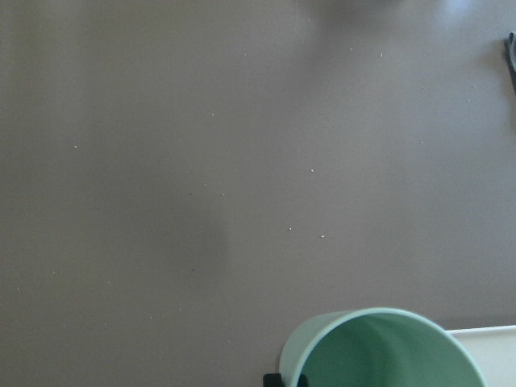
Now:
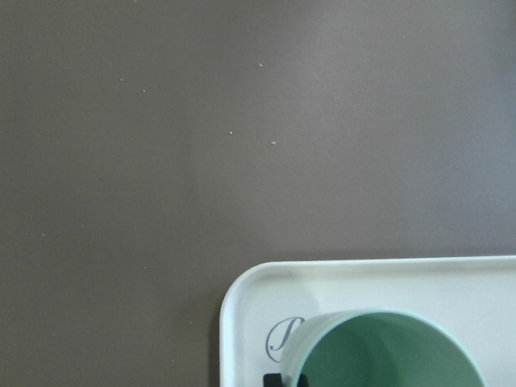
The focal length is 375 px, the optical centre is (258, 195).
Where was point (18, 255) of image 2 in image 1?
[132, 335]
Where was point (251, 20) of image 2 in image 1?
[304, 132]
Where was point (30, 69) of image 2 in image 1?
[133, 179]
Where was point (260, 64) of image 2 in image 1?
[312, 170]
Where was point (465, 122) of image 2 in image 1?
[466, 216]
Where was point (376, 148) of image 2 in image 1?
[400, 239]
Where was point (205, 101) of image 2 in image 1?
[270, 203]
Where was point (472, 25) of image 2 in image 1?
[474, 131]
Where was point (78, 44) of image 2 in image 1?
[170, 156]
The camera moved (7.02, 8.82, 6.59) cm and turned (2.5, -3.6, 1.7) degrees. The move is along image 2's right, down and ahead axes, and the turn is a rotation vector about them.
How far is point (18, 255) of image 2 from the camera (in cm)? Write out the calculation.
Match in image 1: (132, 335)
Lens distortion: small
Without the rotation = (132, 335) rotated by (-2.5, 3.6, -1.7) degrees = (160, 354)
Parallax in x = 160 - 18 = 142 px
Pixels from centre = 160 - 258 = -98 px
Depth = (focal length * move right - pixels from centre * move ahead) / parallax = (375 * 7.02 - (-98) * 6.59) / 142 = (2632.5 - (-645.82)) / 142 = 3278.32 / 142 = 23.1 cm
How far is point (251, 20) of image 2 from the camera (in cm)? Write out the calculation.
Match in image 1: (304, 132)
Lens distortion: small
Without the rotation = (304, 132) rotated by (-2.5, 3.6, -1.7) degrees = (326, 147)
Parallax in y = 147 - 20 = 127 px
Pixels from centre = 147 - 195 = -48 px
Depth = (focal length * move down - pixels from centre * move ahead) / parallax = (375 * 8.82 - (-48) * 6.59) / 127 = (3307.5 - (-316.32)) / 127 = 3623.82 / 127 = 28.5 cm
